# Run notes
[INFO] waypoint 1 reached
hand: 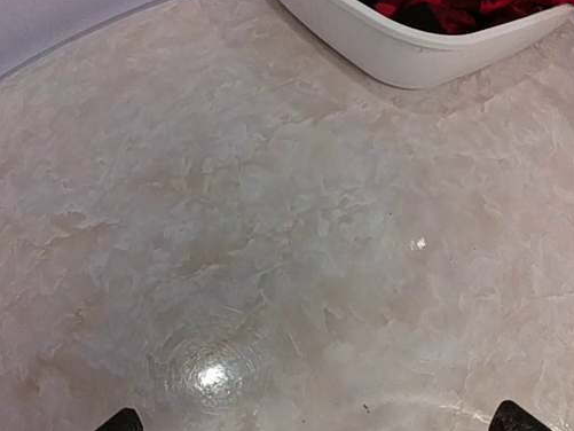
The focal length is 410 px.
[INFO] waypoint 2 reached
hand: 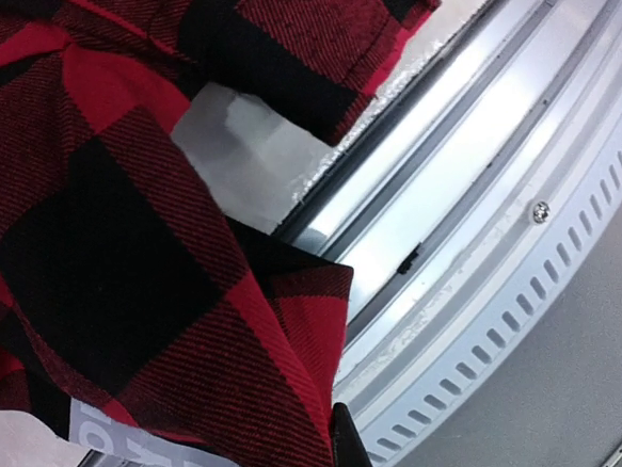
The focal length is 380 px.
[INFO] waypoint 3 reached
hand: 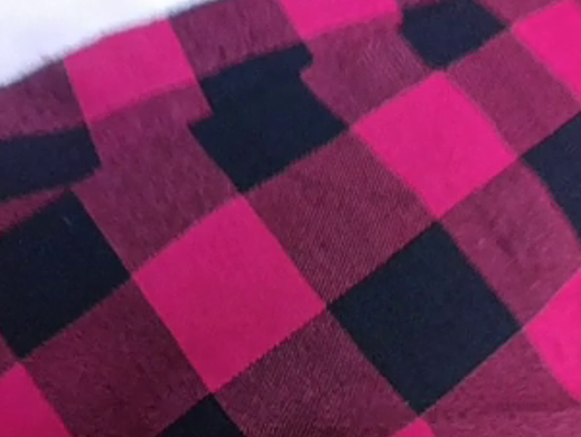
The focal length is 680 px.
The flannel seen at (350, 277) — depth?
18.4 cm

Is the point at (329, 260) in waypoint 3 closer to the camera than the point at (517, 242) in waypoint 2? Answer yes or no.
no

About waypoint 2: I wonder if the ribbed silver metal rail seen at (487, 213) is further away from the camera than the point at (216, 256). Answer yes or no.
yes

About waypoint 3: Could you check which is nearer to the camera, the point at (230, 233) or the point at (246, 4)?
the point at (230, 233)

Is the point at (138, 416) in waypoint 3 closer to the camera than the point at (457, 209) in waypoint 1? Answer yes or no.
yes

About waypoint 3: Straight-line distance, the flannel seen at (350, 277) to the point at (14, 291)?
9.1 cm

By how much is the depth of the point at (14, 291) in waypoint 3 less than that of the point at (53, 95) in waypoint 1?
13.9 cm

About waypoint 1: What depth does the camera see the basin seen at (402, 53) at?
26.0 cm

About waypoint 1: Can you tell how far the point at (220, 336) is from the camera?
22.9 cm

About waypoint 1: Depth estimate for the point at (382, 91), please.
31.6 cm

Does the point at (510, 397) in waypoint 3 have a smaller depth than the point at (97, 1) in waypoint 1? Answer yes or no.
yes

